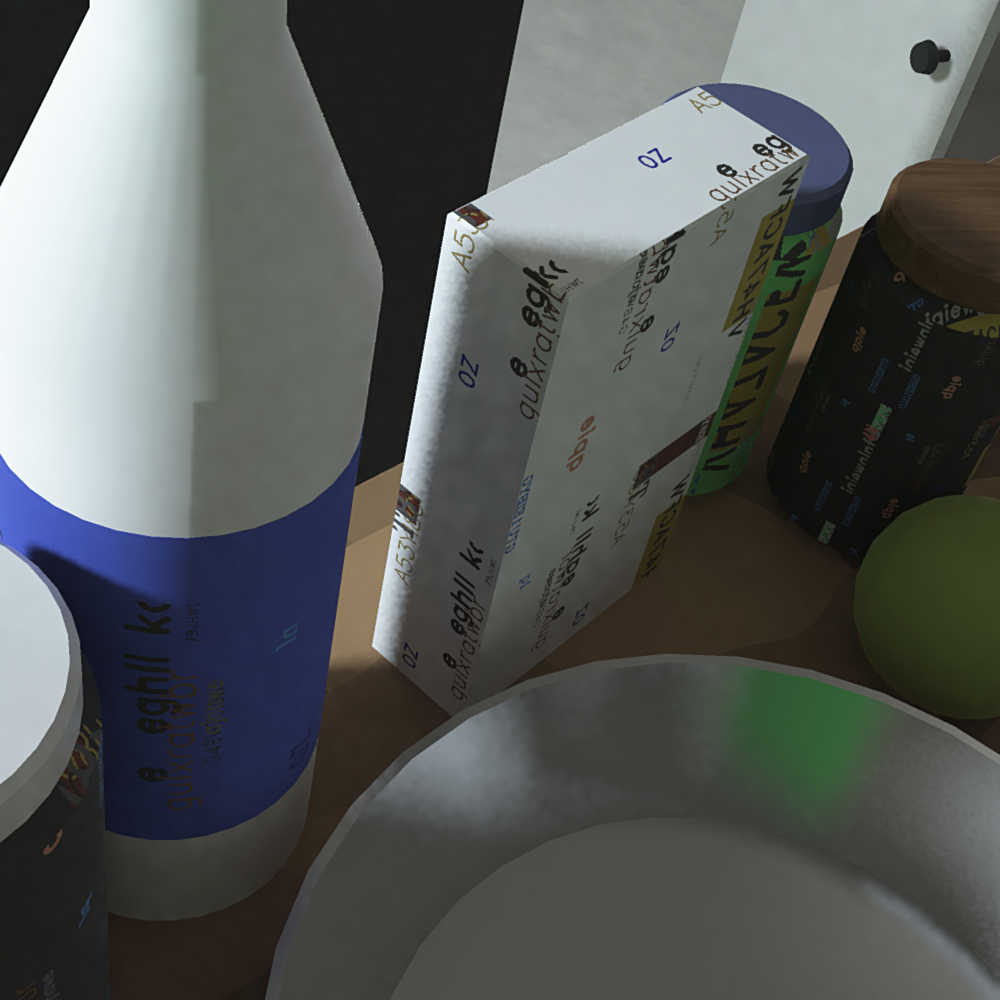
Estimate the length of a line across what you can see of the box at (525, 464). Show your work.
Real size ≈ 18.1 cm
Edge pixels: (438, 703), (657, 107)
Size in the image = √((657 - 438)² + (703 - 107)²) = 635 px
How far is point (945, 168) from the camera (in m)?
0.480
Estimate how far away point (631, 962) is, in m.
0.415
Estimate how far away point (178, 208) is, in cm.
25.9
